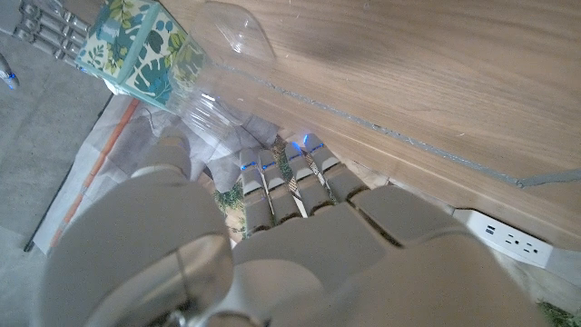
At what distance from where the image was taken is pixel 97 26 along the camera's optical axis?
1.019 feet

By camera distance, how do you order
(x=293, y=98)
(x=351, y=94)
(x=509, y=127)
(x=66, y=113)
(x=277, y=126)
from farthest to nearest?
(x=66, y=113) > (x=277, y=126) > (x=293, y=98) > (x=351, y=94) > (x=509, y=127)

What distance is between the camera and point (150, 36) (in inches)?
11.88

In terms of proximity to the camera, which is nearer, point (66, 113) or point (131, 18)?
point (131, 18)

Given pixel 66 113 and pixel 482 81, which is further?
pixel 66 113

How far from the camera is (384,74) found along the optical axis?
22.2 cm

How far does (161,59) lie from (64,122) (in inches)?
32.80

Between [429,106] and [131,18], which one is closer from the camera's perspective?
[429,106]

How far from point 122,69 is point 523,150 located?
1.709 ft

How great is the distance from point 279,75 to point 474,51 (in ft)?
0.84

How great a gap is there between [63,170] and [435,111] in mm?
1264

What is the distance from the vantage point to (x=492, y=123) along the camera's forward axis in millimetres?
216

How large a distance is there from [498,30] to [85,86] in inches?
46.67

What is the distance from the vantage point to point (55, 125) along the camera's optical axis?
2.600ft

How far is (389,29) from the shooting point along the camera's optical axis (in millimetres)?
170

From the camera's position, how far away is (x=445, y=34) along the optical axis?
0.15m

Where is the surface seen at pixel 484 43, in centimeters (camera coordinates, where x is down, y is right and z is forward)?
(-8.2, 14.2, 14.6)

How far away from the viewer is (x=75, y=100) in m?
0.81

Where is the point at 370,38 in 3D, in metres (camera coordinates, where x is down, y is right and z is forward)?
(-0.110, 0.078, 0.187)

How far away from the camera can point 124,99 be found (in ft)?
2.74

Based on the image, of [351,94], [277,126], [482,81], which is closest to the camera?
[482,81]

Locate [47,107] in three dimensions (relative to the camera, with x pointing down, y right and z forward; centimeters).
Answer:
(-20.7, -88.9, 75.9)

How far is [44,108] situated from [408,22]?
1160mm
